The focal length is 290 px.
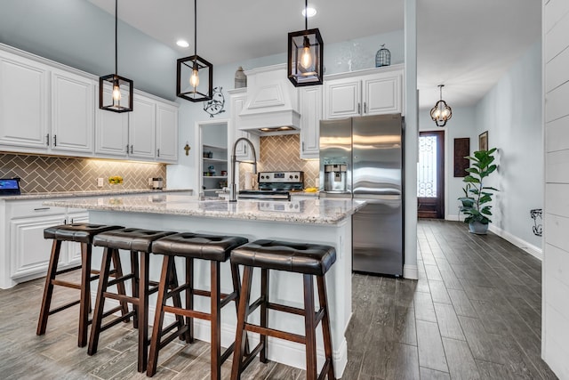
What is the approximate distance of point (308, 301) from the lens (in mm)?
1361

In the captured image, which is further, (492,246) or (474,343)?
(492,246)

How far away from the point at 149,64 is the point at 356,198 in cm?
401

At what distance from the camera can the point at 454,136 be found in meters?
7.64

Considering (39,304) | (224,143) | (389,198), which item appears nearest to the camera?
(39,304)

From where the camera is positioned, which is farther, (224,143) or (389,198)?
(224,143)

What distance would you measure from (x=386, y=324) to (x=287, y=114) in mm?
2913

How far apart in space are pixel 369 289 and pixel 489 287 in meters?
1.21

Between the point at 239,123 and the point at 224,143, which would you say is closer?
the point at 239,123

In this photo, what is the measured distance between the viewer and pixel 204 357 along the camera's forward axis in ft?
5.94

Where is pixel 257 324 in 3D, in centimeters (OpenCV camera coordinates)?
(-18, 87, 187)

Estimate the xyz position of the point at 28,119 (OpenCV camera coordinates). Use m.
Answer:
(-2.86, -0.78, 3.24)

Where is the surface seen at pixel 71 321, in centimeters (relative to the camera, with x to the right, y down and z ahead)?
(-164, 101, 223)

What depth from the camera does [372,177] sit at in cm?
339

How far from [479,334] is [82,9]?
5574 mm

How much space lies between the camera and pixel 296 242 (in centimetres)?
171

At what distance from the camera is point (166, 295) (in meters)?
1.71

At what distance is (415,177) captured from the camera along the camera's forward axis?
3248mm

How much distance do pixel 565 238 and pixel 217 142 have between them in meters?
5.84

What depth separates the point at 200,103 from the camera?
5359mm

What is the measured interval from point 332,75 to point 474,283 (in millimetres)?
3024

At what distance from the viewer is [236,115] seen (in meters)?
4.75

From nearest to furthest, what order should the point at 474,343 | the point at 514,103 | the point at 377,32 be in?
the point at 474,343
the point at 377,32
the point at 514,103
